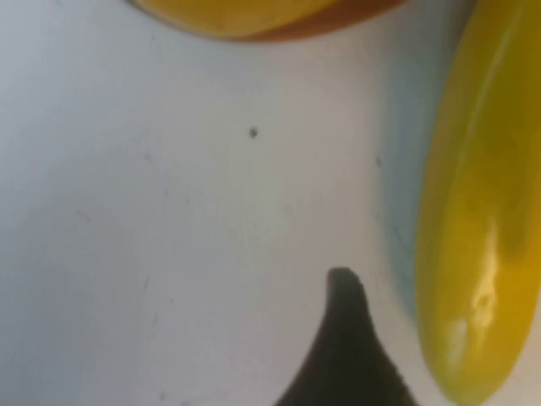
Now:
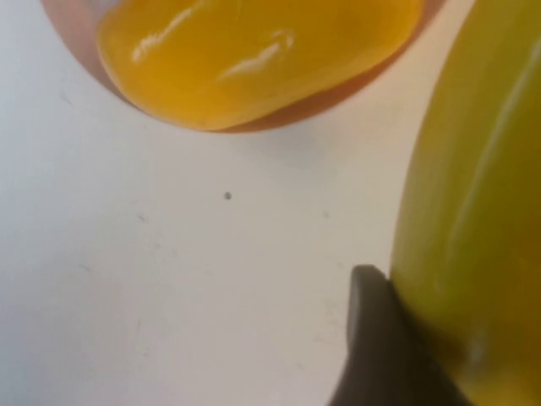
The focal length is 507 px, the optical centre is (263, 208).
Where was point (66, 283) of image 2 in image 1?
[69, 235]
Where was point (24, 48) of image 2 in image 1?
out of view
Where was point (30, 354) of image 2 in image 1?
[32, 313]
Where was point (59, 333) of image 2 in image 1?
[63, 292]
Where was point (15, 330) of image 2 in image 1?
[14, 285]
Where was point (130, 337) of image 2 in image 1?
[143, 303]
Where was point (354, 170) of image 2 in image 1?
hidden
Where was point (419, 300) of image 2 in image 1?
moved
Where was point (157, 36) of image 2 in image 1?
out of view
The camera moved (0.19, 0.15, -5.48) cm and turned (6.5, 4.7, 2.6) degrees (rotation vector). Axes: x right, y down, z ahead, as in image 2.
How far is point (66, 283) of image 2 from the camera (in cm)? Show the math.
Match in image 1: (69, 235)
Lens distortion: small
Without the rotation = (69, 235) rotated by (-6.5, -4.7, -2.6) degrees = (19, 306)
Disparity in x = 19 - 66 = -47 px
Pixels from centre = 19 - 263 = -244 px
Depth = (focal length × move right - pixels from centre × move ahead) / disparity = (507 × 0.19 - (-244) × (-5.48)) / (-47) = (96.33 - 1337.12) / (-47) = -1240.79 / (-47) = 26.4 cm
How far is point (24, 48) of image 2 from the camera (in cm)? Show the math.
Match in image 1: out of view, so can't triangulate
Depth ≈ 24.4 cm
